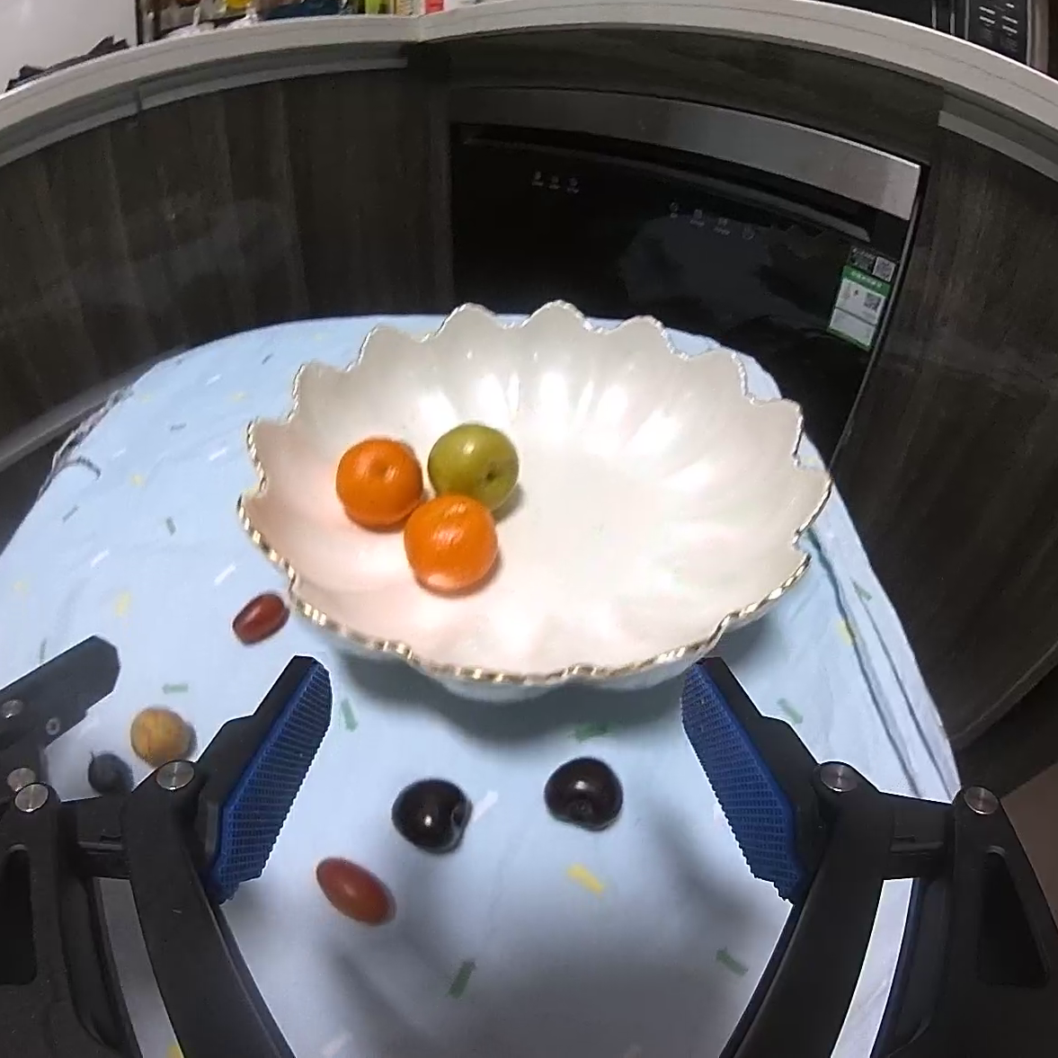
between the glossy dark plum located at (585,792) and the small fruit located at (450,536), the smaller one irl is the glossy dark plum.
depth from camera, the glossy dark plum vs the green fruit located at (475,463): closer
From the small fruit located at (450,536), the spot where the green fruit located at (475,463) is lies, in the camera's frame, 1.0cm right, 3.5cm up and 2.6cm forward.
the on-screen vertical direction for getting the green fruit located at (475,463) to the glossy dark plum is down
